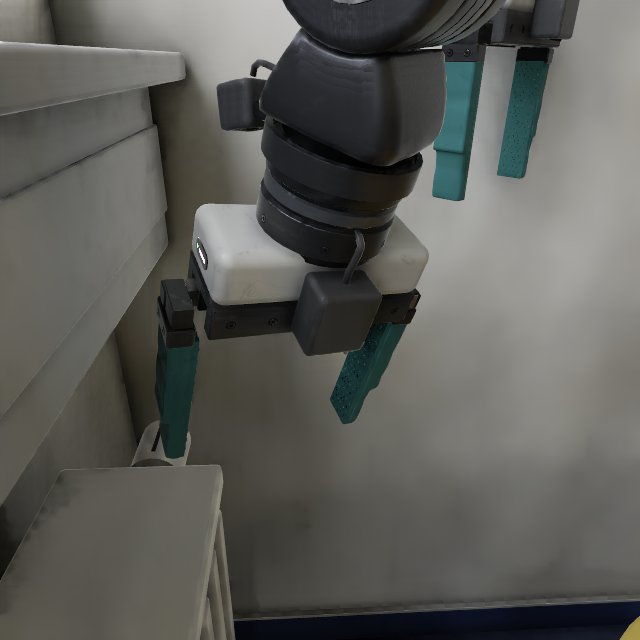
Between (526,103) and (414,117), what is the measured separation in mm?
319

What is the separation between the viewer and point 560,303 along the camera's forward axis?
59.1cm

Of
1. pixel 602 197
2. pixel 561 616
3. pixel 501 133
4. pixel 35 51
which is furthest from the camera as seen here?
pixel 561 616

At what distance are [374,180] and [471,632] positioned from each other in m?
0.931

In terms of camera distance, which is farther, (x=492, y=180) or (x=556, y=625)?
(x=556, y=625)

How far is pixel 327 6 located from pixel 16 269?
0.567 feet

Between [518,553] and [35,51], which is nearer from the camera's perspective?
[35,51]

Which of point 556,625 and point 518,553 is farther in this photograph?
point 556,625

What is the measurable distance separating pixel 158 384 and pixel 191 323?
0.060 metres

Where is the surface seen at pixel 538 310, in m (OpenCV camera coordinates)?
(0.258, -0.011, 0.593)

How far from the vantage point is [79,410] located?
477 mm

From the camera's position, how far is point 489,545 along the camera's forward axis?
0.781 m

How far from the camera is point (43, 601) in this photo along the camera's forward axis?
0.271 m

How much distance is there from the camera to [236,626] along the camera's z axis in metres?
0.822

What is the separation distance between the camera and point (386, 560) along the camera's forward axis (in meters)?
0.784

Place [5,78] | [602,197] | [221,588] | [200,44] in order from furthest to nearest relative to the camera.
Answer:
[602,197] > [200,44] > [221,588] > [5,78]

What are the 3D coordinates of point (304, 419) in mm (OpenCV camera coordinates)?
(-20, 128, 647)

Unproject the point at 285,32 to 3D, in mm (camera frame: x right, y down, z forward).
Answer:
(-31, -256, 447)

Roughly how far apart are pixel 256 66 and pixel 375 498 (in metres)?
0.615

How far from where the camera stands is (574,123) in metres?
0.498

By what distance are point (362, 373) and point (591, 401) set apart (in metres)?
0.475

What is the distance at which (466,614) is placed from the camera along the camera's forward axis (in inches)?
33.21

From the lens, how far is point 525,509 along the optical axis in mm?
749
